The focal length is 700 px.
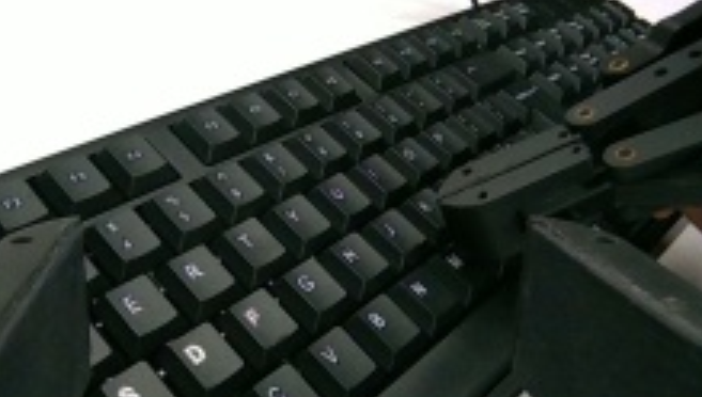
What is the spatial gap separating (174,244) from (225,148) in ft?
0.137

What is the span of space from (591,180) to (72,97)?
0.165 meters

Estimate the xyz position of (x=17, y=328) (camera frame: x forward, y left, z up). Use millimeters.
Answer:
(70, 36, -14)

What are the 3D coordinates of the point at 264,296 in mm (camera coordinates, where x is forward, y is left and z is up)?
(172, 22, -24)

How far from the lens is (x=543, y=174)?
0.650ft

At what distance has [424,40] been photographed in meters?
0.298

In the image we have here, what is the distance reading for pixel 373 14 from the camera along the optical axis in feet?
1.135

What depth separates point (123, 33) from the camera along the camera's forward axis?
0.265 metres

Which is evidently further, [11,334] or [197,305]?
[197,305]

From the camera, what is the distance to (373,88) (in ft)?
0.867

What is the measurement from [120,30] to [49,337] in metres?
0.209

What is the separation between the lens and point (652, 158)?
0.188m

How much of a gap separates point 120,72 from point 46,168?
85 millimetres

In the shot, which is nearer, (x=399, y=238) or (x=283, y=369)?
(x=283, y=369)

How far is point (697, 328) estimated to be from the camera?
0.077 metres

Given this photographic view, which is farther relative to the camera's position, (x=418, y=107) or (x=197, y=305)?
(x=418, y=107)

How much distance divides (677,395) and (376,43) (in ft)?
0.735

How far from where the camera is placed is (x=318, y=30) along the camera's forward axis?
318 mm

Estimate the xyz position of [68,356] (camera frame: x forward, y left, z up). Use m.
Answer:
(0.090, 0.038, -0.022)

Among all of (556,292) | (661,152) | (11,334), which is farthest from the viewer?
(661,152)

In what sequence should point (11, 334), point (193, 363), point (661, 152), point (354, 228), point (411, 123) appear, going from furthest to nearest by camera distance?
point (411, 123) > point (354, 228) > point (661, 152) > point (193, 363) > point (11, 334)

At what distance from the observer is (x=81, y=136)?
218 millimetres

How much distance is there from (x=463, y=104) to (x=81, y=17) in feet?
0.501
